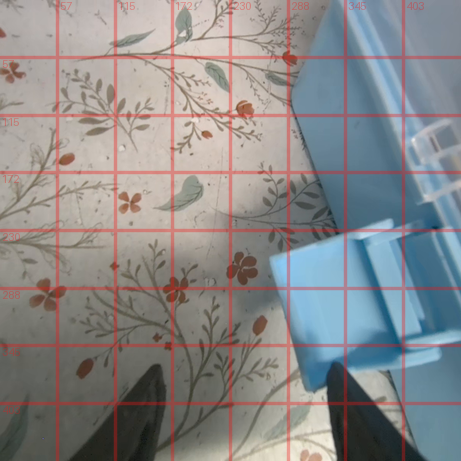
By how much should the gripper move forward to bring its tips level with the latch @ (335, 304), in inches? Along the gripper's pointing direction, the latch @ (335, 304) lies ahead of the fingertips by 0.5 inches.
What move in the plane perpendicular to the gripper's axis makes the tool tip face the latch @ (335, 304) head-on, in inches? The lateral and vertical move bringing the gripper in line with the latch @ (335, 304) is 1.4 inches right and 0.8 inches up.
